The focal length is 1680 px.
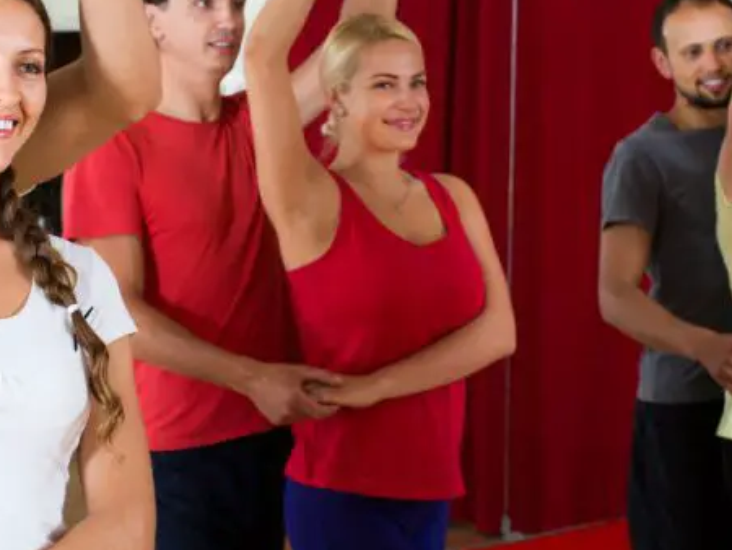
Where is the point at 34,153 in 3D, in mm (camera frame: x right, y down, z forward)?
(-414, -152, 2078)

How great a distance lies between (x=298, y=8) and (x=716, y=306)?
1.37 m

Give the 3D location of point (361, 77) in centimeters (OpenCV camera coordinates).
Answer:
(-1, -36, 303)

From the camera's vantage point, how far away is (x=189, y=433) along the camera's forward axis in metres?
3.10

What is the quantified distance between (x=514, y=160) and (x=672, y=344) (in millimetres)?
1415

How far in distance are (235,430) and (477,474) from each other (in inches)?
72.6

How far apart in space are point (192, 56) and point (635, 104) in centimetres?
224

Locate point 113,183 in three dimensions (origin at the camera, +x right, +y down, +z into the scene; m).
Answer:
(-0.48, -0.17, 3.14)

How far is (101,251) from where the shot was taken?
3110mm

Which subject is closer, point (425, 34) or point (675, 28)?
point (675, 28)

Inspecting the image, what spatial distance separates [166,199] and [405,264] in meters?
0.51

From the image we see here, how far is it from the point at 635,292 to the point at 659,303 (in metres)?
0.12

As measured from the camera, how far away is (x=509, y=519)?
195 inches

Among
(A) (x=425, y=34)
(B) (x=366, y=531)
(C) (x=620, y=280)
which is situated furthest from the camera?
(A) (x=425, y=34)

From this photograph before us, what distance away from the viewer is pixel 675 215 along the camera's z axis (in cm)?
369

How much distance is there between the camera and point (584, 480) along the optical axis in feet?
16.9

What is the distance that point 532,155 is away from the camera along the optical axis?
16.1 ft

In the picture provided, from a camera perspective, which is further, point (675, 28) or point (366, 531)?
point (675, 28)

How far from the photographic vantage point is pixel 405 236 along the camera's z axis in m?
2.98

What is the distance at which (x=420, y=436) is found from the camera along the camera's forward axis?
2894 mm

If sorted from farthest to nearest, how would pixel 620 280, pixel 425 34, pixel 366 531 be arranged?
1. pixel 425 34
2. pixel 620 280
3. pixel 366 531

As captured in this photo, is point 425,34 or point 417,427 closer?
point 417,427

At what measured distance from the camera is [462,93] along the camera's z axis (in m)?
4.72
